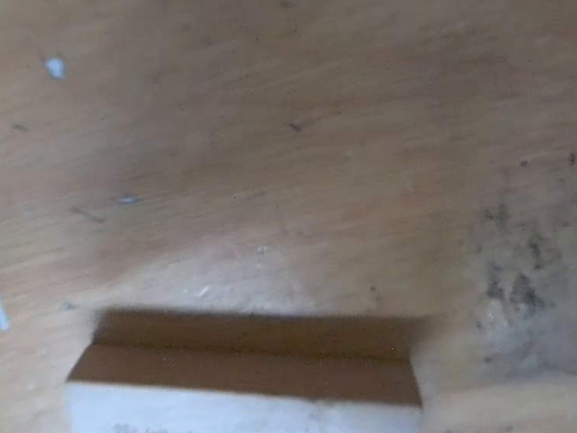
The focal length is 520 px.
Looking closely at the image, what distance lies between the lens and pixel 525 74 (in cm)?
9.8

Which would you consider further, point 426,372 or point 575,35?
point 426,372

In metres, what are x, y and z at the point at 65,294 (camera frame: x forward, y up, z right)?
(0.112, -0.017, -0.051)

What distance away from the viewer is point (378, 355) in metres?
0.12

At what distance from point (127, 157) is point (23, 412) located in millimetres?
70

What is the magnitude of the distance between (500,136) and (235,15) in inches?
2.03

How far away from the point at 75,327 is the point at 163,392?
28 millimetres

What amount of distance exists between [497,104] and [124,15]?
0.07 m

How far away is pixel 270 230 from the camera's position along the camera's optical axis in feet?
0.35

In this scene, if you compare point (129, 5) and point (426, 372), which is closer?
point (129, 5)

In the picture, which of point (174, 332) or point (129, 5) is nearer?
point (129, 5)

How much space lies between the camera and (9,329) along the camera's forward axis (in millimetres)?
115

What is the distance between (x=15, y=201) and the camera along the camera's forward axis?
0.345 feet

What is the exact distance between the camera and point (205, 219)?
106mm

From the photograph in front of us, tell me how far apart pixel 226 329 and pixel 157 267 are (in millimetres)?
20

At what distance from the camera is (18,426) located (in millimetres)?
124

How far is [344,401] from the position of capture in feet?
0.34

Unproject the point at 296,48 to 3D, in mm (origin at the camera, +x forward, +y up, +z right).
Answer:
(96, 29, 1)

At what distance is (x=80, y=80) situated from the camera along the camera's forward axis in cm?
9.7

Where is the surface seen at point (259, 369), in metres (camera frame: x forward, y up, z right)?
(0.112, -0.030, -0.007)

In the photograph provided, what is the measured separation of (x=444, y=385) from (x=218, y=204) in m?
0.06
